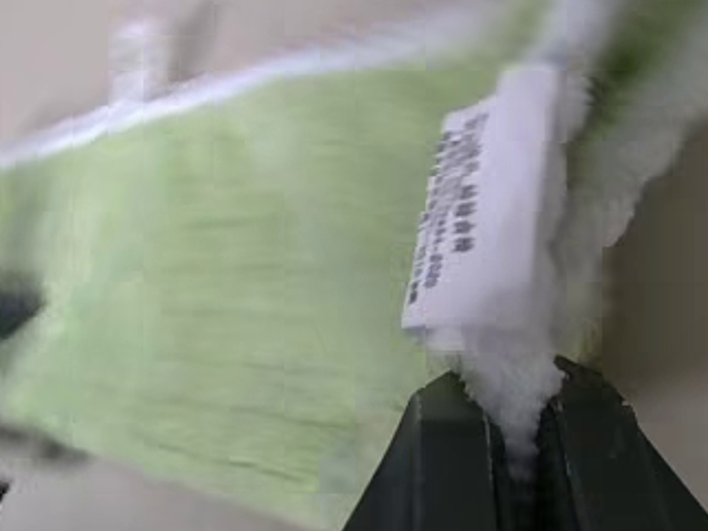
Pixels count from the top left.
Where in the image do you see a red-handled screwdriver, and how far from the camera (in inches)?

red-handled screwdriver not visible

Less than 7.8 inches from the camera: is that where the spot at pixel x=453, y=197 is?

yes

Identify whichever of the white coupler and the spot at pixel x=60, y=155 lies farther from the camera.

white coupler not found

